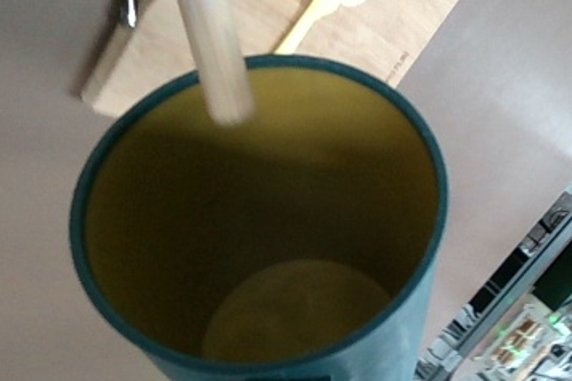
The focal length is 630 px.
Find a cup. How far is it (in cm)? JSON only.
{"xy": [257, 253], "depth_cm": 21.6}
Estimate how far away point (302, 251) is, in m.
0.222
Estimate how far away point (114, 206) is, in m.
0.149
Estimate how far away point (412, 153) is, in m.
0.152
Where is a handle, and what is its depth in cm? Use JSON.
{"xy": [219, 95], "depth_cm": 13.8}
